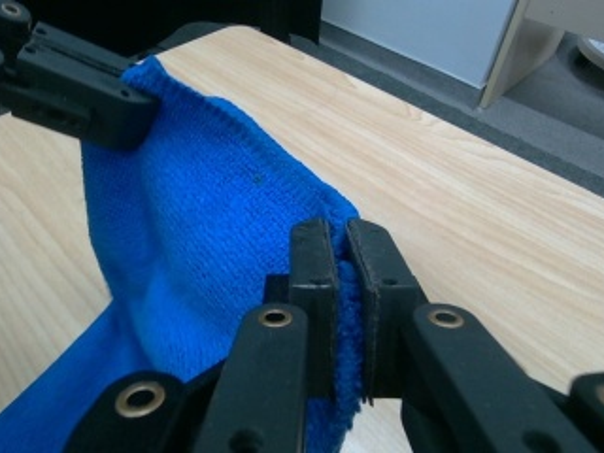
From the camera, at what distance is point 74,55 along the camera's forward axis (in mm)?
131

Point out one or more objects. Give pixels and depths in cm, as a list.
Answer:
- cloth [202,234]: 11.5 cm

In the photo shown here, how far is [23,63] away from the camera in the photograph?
0.114m

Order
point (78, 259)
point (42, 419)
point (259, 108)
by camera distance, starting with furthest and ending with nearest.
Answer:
point (259, 108) → point (78, 259) → point (42, 419)

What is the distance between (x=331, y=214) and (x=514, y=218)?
0.898ft

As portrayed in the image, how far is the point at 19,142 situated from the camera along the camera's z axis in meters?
0.378

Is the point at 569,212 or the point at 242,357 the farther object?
the point at 569,212

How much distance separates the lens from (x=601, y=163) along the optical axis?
1.256 meters

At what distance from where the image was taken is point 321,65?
0.479 meters

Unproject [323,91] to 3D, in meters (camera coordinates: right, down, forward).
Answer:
(0.023, -0.145, 0.441)

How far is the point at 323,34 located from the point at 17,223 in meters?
1.719

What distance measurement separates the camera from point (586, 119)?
1400mm

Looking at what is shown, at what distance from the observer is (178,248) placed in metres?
0.119

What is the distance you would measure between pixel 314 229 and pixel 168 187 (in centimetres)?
6.0

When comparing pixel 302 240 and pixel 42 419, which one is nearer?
pixel 302 240

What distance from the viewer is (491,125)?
1378mm

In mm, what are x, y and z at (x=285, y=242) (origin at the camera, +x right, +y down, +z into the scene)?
(-4, 4, 105)

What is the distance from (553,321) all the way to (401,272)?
0.242 meters
